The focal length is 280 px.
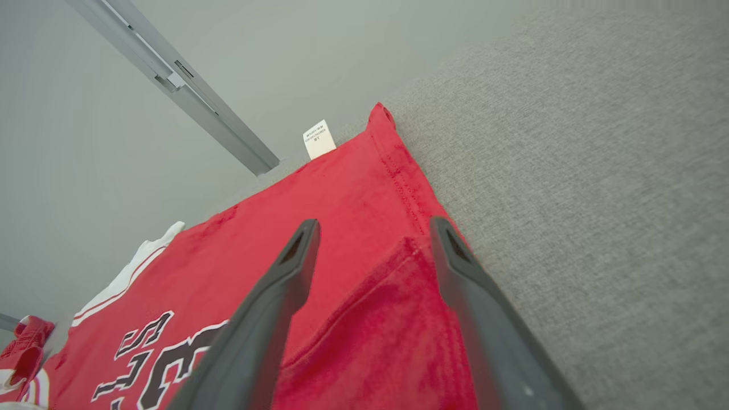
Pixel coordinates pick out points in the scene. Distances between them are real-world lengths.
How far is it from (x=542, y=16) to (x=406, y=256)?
0.27 meters

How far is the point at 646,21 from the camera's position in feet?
0.57

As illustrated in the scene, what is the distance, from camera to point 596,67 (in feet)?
0.54

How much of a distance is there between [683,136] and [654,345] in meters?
0.09

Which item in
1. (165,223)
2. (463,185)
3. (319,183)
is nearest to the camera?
(463,185)

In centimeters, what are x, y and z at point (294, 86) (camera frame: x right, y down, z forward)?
(-13.8, -23.1, 55.2)

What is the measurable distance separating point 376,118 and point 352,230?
9.9 cm

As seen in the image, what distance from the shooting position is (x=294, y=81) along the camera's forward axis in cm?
54.6

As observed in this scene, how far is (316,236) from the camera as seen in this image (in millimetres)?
102

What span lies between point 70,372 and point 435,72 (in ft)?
1.48

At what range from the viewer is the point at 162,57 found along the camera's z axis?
1.580 feet

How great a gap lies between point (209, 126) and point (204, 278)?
450 mm

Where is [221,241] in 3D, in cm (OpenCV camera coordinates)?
(-12.7, 3.3, 25.0)

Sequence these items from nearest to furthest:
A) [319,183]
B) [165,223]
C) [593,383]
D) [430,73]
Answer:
[593,383] < [319,183] < [430,73] < [165,223]

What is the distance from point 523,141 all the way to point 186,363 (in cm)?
24.2

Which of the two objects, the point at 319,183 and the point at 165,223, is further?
the point at 165,223

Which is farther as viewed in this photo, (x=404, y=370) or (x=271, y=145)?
(x=271, y=145)

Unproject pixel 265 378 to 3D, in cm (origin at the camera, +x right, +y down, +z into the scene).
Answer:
(-2.2, 3.9, 6.3)

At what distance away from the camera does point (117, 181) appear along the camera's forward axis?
23.90 inches

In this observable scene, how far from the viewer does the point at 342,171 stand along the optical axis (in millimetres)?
222

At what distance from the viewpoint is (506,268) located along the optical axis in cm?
11.9

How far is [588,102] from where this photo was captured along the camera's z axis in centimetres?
15.2

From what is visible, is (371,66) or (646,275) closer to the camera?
(646,275)
